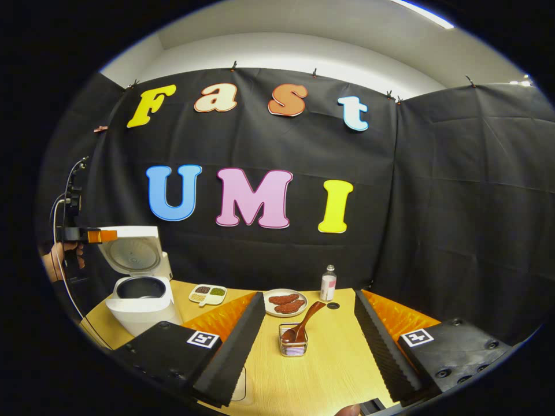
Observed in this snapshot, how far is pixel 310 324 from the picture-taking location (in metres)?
0.524

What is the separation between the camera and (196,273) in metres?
0.878

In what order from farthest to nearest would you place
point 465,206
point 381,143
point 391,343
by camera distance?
1. point 381,143
2. point 465,206
3. point 391,343

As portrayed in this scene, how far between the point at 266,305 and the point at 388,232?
790mm

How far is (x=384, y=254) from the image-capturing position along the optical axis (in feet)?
2.974

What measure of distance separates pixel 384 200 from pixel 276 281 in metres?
0.791

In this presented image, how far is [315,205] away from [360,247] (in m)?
0.377

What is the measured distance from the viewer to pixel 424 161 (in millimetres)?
734

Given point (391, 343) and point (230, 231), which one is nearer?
point (391, 343)

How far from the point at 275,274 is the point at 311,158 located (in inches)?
27.31

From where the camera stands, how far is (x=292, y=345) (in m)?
0.351

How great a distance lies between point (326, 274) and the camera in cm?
67.7

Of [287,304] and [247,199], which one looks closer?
[287,304]

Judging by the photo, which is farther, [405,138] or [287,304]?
[405,138]

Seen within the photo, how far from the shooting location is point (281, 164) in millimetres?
865

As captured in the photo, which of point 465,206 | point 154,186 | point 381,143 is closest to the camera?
point 465,206

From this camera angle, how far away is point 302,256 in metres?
0.908

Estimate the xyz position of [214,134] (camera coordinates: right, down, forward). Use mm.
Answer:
(-329, -409, 820)

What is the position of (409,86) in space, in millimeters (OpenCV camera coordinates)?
(1052, -1232, 948)

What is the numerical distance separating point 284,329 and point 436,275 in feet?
2.387

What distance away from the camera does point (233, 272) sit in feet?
2.923

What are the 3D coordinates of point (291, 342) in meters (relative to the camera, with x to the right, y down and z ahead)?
(0.016, 0.395, 0.359)

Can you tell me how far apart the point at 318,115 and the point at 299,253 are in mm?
838
